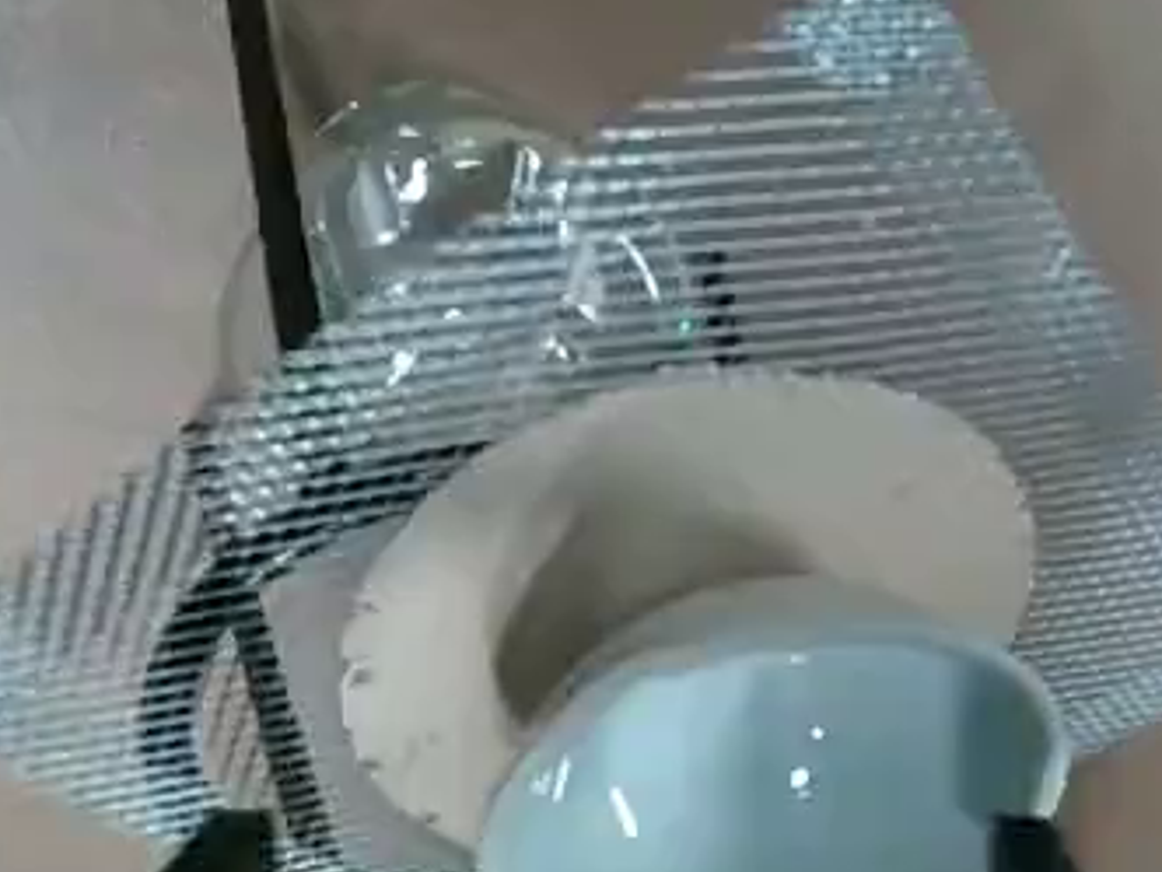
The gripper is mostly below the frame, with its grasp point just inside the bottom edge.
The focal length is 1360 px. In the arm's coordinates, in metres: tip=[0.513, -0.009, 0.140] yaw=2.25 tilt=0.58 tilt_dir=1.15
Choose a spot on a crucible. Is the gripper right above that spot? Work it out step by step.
Crucible: at (761, 810)
Where the gripper would land: (641, 848)
Gap right in the image ≈ 0.012 m
Gap up in the image ≈ 0.011 m
Image right, in the arm's axes = (cos(yaw), sin(yaw)) = (cos(2.25), sin(2.25)) = (-0.628, 0.778)
Image up, in the arm's axes = (-sin(yaw), cos(yaw)) = (-0.778, -0.628)
Move = gap right · image right + gap up · image up = 0.012 · (-0.628, 0.778) + 0.011 · (-0.778, -0.628) = (-0.016, 0.002) m
Goal = tip + move = (0.513, -0.009) + (-0.016, 0.002) = (0.497, -0.007) m
Length of the move = √((-0.016)² + 0.002²) = 0.016 m
Lined up (within 0.02 m)? 0.016 < 0.02, so yes
